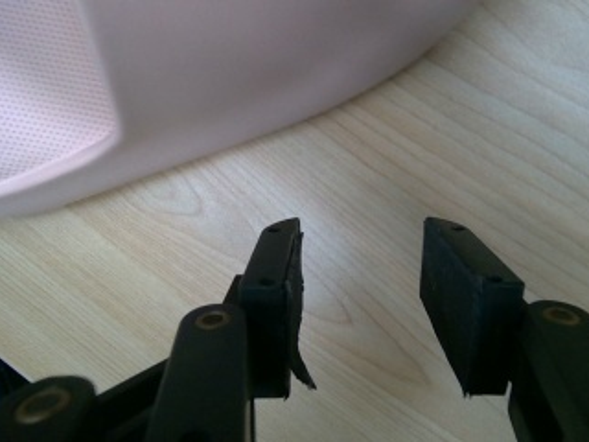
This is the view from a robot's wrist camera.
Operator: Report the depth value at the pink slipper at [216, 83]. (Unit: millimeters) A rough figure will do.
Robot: 117 mm
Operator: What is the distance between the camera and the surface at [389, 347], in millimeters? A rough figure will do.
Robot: 159 mm
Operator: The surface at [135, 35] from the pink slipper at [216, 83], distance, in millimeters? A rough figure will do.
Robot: 25 mm
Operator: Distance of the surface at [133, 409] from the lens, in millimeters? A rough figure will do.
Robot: 65 mm
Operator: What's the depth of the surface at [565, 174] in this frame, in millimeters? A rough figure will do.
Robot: 137 mm
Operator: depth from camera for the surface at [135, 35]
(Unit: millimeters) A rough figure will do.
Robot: 98 mm
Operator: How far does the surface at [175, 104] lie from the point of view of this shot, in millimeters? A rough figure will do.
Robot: 121 mm
